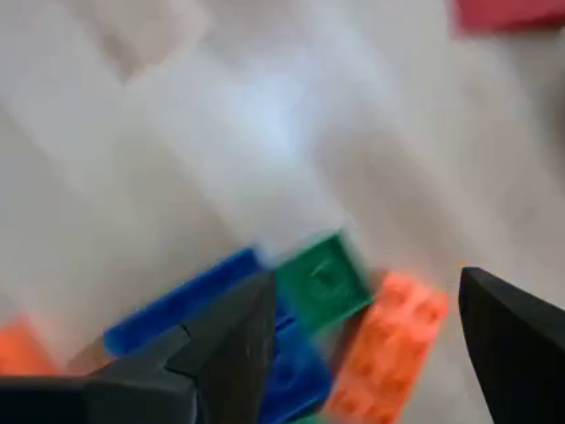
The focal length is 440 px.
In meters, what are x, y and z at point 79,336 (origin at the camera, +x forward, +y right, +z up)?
(0.183, -0.082, -0.051)

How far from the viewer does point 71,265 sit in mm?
183

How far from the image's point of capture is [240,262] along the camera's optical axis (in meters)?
0.171

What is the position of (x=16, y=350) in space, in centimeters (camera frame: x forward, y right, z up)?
(17.0, -9.9, -5.2)

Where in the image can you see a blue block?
[189, 305]

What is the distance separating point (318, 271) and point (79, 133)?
0.367 feet

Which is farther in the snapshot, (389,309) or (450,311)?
(450,311)

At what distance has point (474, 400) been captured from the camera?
7.79 inches

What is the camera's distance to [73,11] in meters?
0.183

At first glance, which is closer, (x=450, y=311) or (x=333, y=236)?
(x=333, y=236)

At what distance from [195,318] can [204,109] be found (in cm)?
12.6

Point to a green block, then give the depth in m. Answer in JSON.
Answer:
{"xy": [321, 279], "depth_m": 0.174}

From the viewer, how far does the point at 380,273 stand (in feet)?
0.636

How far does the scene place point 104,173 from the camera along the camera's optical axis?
0.604 ft

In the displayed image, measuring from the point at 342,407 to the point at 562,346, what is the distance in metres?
0.126

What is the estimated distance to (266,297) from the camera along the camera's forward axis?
0.300 feet

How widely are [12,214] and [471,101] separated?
0.670ft

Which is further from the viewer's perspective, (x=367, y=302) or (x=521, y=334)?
(x=367, y=302)

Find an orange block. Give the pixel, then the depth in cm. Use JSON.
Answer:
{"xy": [388, 349], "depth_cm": 17.2}

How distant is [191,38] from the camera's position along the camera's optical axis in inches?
7.37
